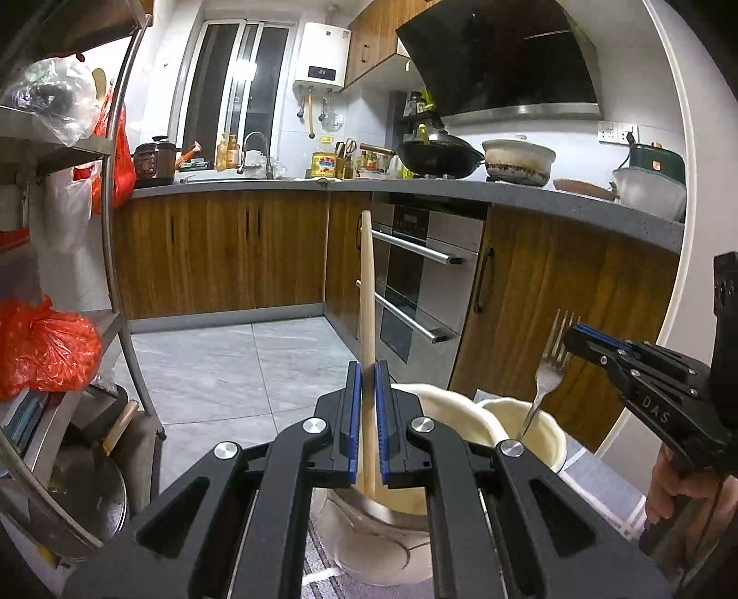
How far into the scene is the spot at <179, 226>, counting from the camera in cm? -> 114.5 cm
Calculate the distance from the spot at <237, 122> to the spot at <190, 392>. Measure in cm. -> 177.3 cm
How far does the spot at <137, 388> sit from the spot at <242, 141> in cm? -> 170.9 cm
What depth does the camera see the spot at <181, 302> at in cm? -> 128.0 cm
Which is further off, the spot at <242, 141> or the spot at <424, 208>? -> the spot at <242, 141>
In this image, which is closer: the spot at <237, 122> or the spot at <190, 392>? -> the spot at <190, 392>
What's the camera depth reading for the spot at <137, 388> in cm? -> 60.0 cm
